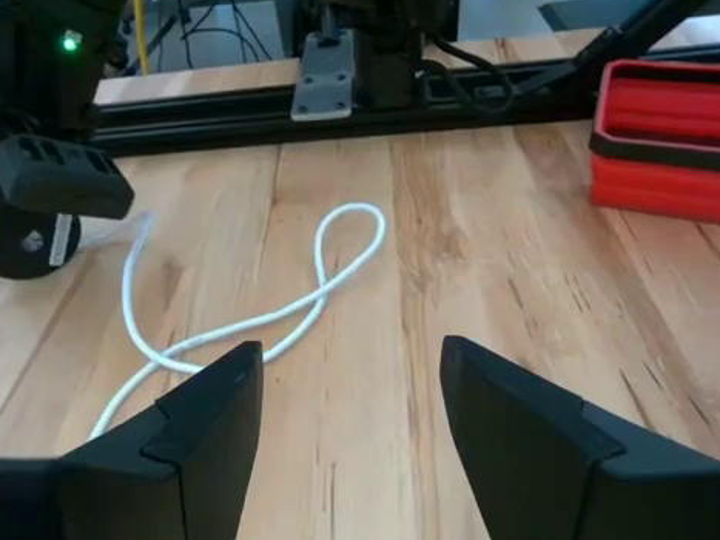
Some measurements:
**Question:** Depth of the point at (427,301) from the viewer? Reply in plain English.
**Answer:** It's about 29.1 cm away.

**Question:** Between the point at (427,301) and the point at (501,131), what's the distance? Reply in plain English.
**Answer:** Around 19.3 cm.

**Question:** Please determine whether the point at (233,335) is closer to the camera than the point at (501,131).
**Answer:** yep

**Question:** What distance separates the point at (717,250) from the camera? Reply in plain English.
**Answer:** Roughly 30.5 cm.

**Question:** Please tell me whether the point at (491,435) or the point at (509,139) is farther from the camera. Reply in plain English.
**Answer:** The farther one is the point at (509,139).

